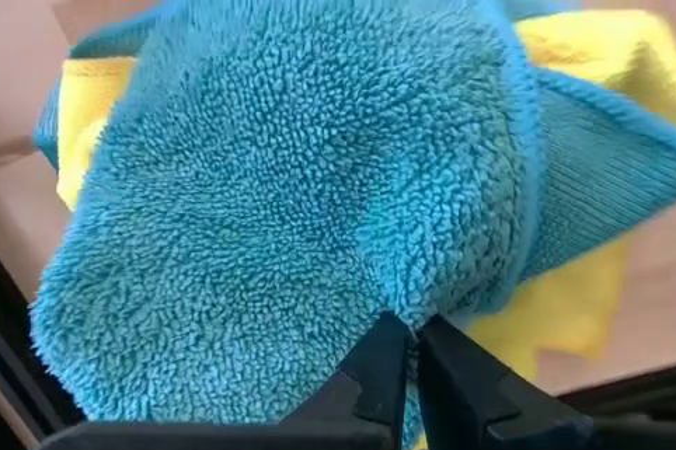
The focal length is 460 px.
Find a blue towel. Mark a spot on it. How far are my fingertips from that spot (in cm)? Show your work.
Where the fingertips would meet: at (414, 336), depth ≈ 11.0 cm
Blue towel: at (299, 210), depth ≈ 11.0 cm
Ahead = object depth - fingertip depth = 11.0 - 11.0 = 0.0 cm
Right of the fingertips ≈ -2.8 cm
Down from the fingertips ≈ -3.0 cm
Straight-line distance = √(ahead² + right² + down²) = √(0.0² + (-2.8)² + (-3.0)²) = 4.1 cm
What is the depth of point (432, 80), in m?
0.097
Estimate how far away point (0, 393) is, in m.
0.228
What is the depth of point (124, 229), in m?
0.111
